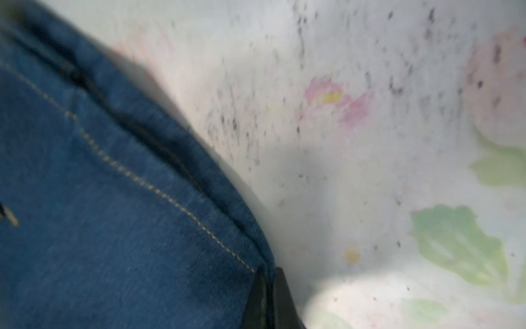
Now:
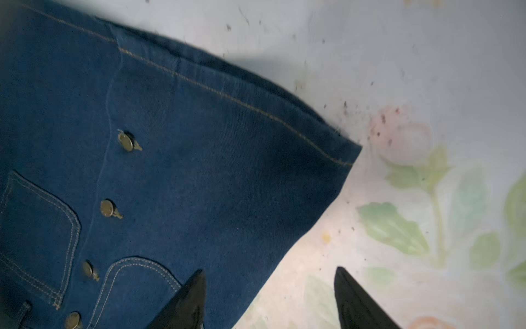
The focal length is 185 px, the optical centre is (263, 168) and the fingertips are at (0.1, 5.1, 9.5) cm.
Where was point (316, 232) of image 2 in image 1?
[339, 248]
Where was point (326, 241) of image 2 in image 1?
[351, 260]
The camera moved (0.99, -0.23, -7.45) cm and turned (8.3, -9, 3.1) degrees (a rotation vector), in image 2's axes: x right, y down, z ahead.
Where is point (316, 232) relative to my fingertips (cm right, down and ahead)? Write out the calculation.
In image 1: (339, 248)
Lens distortion: small
Corrected for the turn = (339, 248) rotated by (-8.3, 9, -3.1) degrees = (390, 285)
Disparity in x = 390 − 316 = 74 px
Pixels from centre = 390 − 263 = 127 px
Depth = (focal length × move right − pixels from centre × move ahead) / disparity = (185 × 0.99 − 127 × (-7.45)) / 74 = (183.15 − (-946.15)) / 74 = 1129.3 / 74 = 15.3 cm
Right of the camera ≈ 4.4 cm
Down from the camera ≈ 4.9 cm
Offset = (right, down, depth) − fingertips = (4.4, 4.9, 15.3) − (0.1, 5.1, 9.5) = (4.3, -0.2, 5.8) cm
Would closing now pinch that exact spot? no
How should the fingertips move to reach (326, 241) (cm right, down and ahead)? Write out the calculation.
In image 1: (351, 260)
Lens distortion: small
Corrected for the turn = (351, 260) rotated by (-8.3, 9, -3.1) degrees = (408, 301)
Disparity in x = 408 − 326 = 82 px
Pixels from centre = 408 − 263 = 145 px
Depth = (focal length × move right − pixels from centre × move ahead) / disparity = (185 × 0.99 − 145 × (-7.45)) / 82 = (183.15 − (-1080.25)) / 82 = 1263.4 / 82 = 15.4 cm
Right of the camera ≈ 5.2 cm
Down from the camera ≈ 5.6 cm
Offset = (right, down, depth) − fingertips = (5.2, 5.6, 15.4) − (0.1, 5.1, 9.5) = (5.1, 0.5, 5.9) cm
Would closing now pinch that exact spot? no
